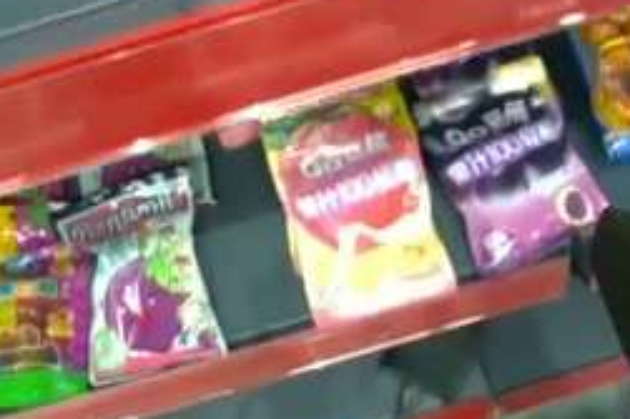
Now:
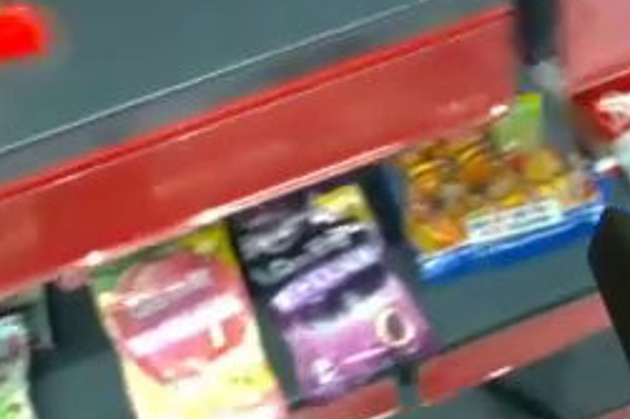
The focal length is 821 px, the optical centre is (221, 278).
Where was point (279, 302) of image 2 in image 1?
[455, 172]
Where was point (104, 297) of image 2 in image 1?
[274, 154]
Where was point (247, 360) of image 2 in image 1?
[418, 229]
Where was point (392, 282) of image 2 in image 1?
[573, 160]
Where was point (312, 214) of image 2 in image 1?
[490, 85]
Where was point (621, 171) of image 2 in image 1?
out of view
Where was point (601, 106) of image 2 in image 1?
out of view
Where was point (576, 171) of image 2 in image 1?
out of view
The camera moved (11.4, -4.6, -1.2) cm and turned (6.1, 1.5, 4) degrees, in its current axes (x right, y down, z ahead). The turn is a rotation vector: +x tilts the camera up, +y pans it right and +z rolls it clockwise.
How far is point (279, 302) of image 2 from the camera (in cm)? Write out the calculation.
Match in image 1: (455, 172)
Lens distortion: small
With the camera's turn undone = (455, 172) rotated by (-6.1, -1.5, -4) degrees = (425, 245)
Parallax in x = 425 - 279 = 146 px
Pixels from centre = 425 - 221 = 204 px
Depth = (focal length * move right - pixels from centre * move ahead) / parallax = (821 * 11.4 - 204 * (-1.2)) / 146 = (9359.4 - (-244.8)) / 146 = 9604.2 / 146 = 65.8 cm
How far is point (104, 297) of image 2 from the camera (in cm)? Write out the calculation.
Match in image 1: (274, 154)
Lens distortion: small
With the camera's turn undone = (274, 154) rotated by (-6.1, -1.5, -4) degrees = (246, 240)
Parallax in x = 246 - 104 = 142 px
Pixels from centre = 246 - 221 = 25 px
Depth = (focal length * move right - pixels from centre * move ahead) / parallax = (821 * 11.4 - 25 * (-1.2)) / 142 = (9359.4 - (-30)) / 142 = 9389.4 / 142 = 66.1 cm
